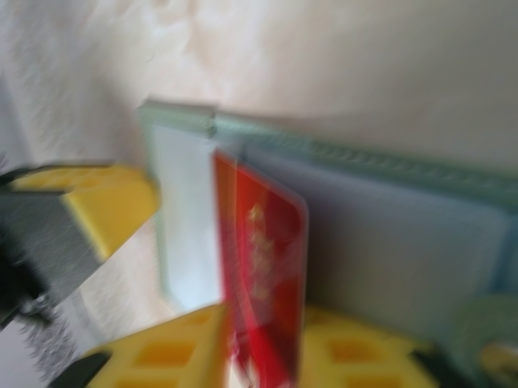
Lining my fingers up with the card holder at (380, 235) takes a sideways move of 2.6cm to the right.
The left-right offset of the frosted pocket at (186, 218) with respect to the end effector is 3.3cm to the left.
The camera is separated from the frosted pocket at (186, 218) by 14.5cm.
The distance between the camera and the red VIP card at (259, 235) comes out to 8.4cm.
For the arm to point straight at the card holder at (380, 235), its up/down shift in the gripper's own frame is 3.4cm up.
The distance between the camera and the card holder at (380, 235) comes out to 7.1cm.
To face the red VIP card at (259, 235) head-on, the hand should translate 0.1cm to the left and 2.7cm up.
